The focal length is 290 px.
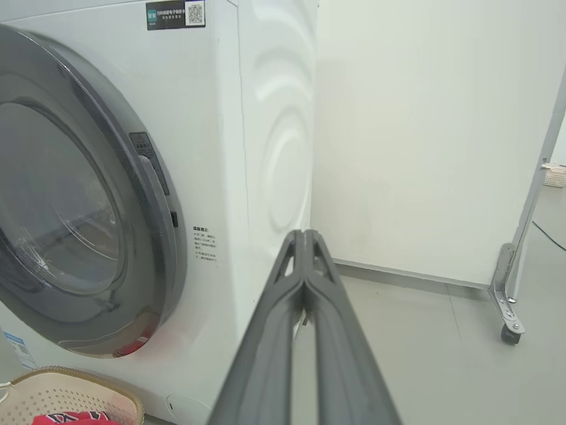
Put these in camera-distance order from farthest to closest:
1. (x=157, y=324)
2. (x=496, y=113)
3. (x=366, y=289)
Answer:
(x=366, y=289), (x=496, y=113), (x=157, y=324)

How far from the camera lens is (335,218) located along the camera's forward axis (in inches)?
35.43

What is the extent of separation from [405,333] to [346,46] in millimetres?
750

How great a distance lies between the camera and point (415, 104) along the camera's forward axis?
28.52 inches

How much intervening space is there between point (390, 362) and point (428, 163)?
0.51 metres

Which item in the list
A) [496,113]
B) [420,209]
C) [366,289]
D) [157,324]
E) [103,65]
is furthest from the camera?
[366,289]

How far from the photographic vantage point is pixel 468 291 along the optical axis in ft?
3.03

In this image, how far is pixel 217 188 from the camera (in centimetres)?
31.0

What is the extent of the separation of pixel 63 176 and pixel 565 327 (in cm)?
121.6

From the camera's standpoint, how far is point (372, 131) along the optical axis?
779mm

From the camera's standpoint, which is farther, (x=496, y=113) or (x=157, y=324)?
(x=496, y=113)

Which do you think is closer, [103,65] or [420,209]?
[103,65]

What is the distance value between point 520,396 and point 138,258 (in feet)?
2.60

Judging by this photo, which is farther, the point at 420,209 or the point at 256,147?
the point at 420,209

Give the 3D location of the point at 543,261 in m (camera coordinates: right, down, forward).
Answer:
(1.025, 0.192, 1.081)

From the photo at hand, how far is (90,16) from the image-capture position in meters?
0.28

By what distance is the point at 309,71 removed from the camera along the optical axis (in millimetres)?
557

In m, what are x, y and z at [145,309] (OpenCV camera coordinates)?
(-0.169, 0.120, 0.355)

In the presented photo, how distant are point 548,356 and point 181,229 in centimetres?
91.1

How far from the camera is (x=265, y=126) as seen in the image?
1.257ft

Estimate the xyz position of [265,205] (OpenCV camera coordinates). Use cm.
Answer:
(-2.5, -1.0, 41.5)

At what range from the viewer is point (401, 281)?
0.98 metres

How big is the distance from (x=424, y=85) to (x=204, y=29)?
0.62m
